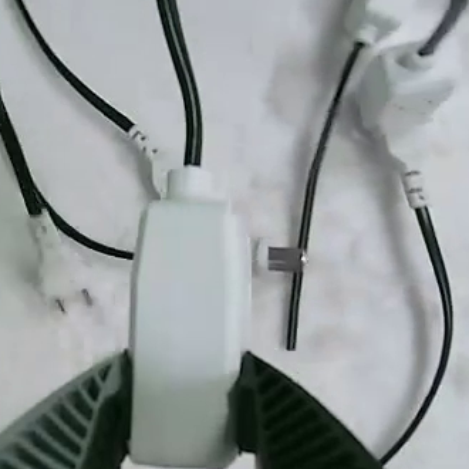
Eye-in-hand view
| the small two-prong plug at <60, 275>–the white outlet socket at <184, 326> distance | 17 cm |
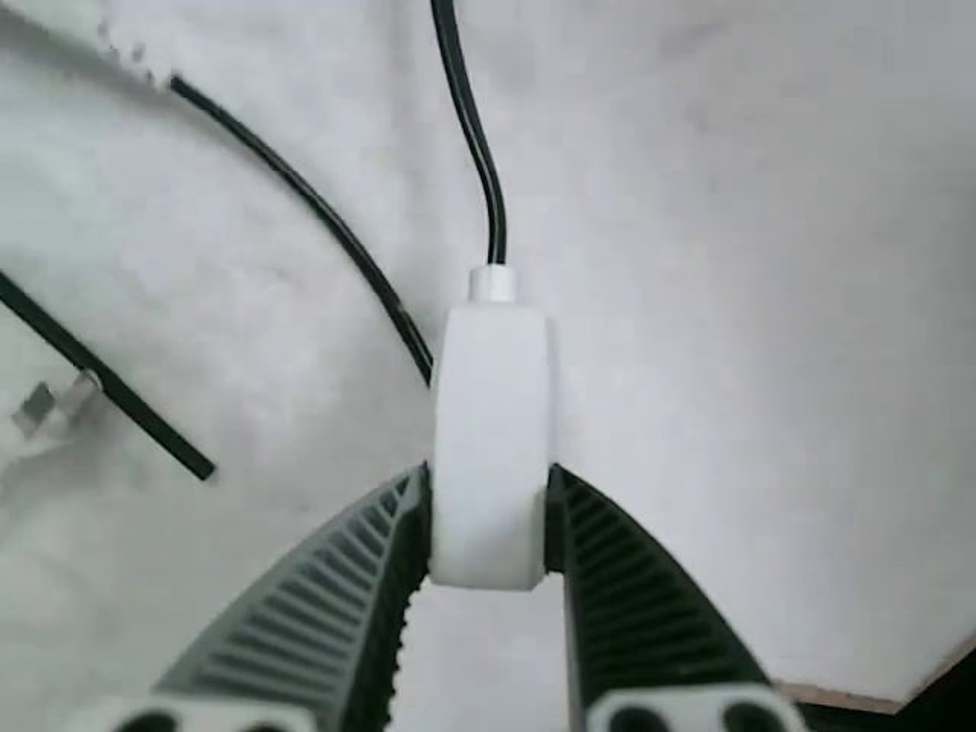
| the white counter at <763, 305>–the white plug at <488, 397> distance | 8 cm |
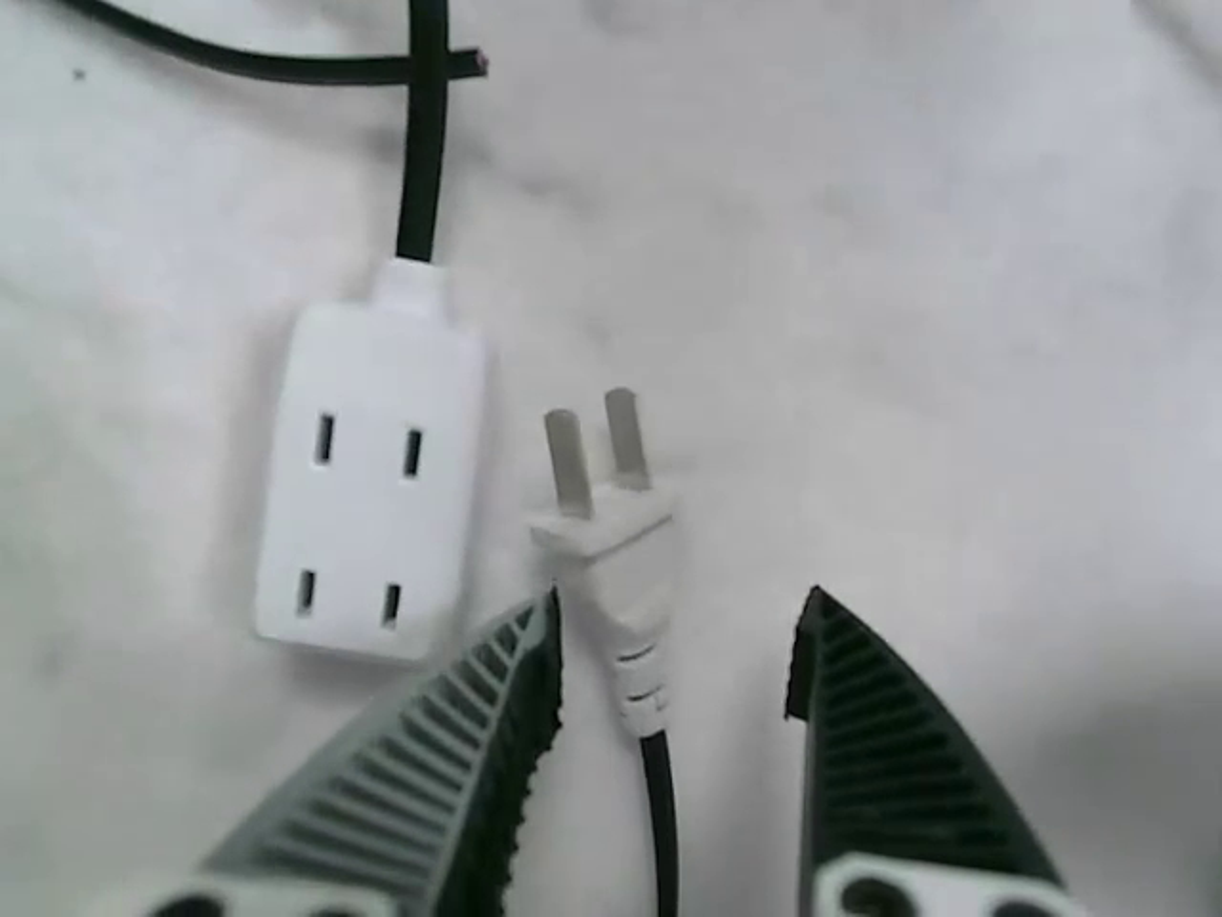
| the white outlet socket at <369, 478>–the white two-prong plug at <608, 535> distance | 4 cm |
